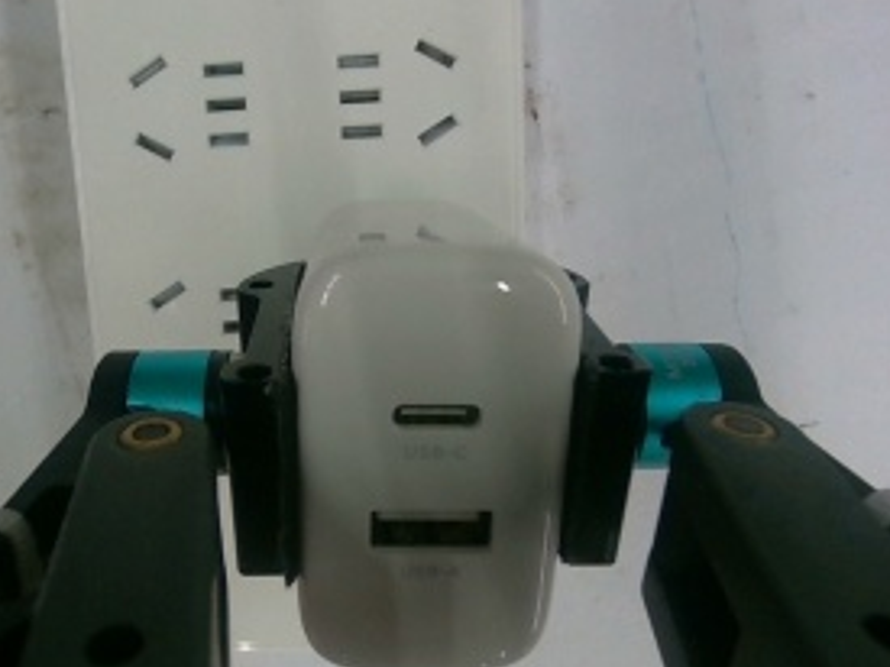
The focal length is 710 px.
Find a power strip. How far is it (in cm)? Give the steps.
Location: (289, 92)
Opposite edges: (75, 163), (522, 147)
Size in pixels = √((522 − 75)² + (163 − 147)²) = 447 px
Physical size ≈ 8.5 cm
Distance = focal length × physical size / size in pixels = 710 × 8.5 / 447 = 13.5 cm
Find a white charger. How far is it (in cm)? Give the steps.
Location: (438, 322)
Opposite edges: (299, 437), (564, 437)
Size in pixels = 564 − 299 = 265 px
Physical size ≈ 3.3 cm
Distance = focal length × physical size / size in pixels = 710 × 3.3 / 265 = 8.8 cm
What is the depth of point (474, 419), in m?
0.086
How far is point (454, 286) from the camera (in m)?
0.083
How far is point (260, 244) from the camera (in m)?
0.136
